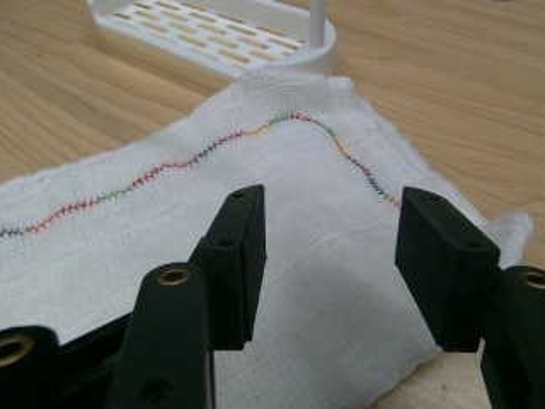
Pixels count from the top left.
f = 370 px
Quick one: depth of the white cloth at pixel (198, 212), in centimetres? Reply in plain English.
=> The camera is separated from the white cloth at pixel (198, 212) by 15.0 cm.
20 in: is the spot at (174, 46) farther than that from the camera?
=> No.
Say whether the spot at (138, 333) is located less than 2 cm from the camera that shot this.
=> No.
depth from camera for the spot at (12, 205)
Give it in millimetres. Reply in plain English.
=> The camera sees the spot at (12, 205) at a depth of 159 mm.
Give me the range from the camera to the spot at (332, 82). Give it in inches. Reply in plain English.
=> Measured from the camera, the spot at (332, 82) is 7.4 in away.
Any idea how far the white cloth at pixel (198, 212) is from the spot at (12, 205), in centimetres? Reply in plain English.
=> The 3D distance between the white cloth at pixel (198, 212) and the spot at (12, 205) comes to 7.8 cm.
